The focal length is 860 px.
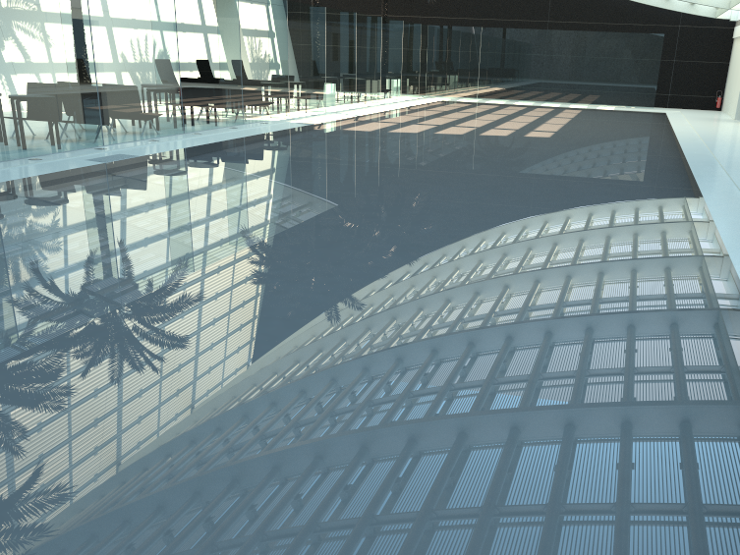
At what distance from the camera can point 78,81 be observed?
1467cm

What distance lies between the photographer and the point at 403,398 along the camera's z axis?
14.9 feet

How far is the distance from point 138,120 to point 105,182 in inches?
195

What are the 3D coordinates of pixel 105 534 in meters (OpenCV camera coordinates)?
(-0.99, 0.95, 3.12)

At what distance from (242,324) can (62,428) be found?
1.85m

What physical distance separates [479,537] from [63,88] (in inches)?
506

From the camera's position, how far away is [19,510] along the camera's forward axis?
3.29 metres

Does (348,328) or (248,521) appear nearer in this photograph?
(248,521)

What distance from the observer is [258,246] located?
8.19 meters

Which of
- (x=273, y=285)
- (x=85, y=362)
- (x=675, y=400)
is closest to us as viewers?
(x=675, y=400)

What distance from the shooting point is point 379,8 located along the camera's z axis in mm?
38859

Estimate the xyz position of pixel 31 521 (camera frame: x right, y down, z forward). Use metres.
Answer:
(-1.29, 0.92, 3.21)

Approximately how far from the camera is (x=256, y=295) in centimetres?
650

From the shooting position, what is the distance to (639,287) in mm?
7057

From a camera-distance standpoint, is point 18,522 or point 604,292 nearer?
point 18,522

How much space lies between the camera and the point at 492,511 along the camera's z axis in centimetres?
333

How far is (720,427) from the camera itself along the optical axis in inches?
166

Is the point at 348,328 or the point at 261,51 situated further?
the point at 261,51

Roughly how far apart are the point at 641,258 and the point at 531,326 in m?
2.73

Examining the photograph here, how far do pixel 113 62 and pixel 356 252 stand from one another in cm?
923

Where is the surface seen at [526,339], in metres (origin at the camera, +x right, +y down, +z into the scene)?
(1.02, 0.40, 5.60)

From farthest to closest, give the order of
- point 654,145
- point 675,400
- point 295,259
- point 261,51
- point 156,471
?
point 261,51, point 654,145, point 295,259, point 675,400, point 156,471

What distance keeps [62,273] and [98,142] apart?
28.8 feet
